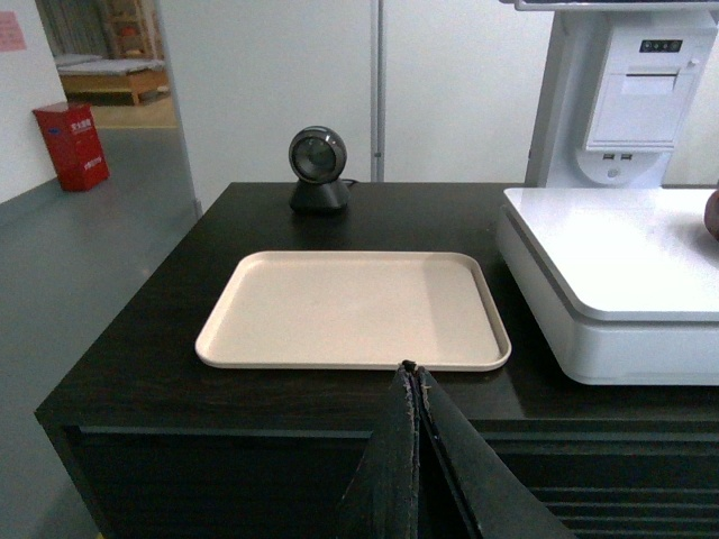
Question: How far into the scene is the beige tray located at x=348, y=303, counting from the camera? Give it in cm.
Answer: It's 51.1 cm away.

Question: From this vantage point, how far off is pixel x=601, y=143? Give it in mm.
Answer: Looks like 591 mm.

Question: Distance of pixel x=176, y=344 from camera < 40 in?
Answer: Yes.

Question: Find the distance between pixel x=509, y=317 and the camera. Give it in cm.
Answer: Maybe 48.5 cm.

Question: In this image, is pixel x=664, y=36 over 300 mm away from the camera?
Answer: Yes.

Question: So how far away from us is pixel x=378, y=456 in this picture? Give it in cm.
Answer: Roughly 7.2 cm.

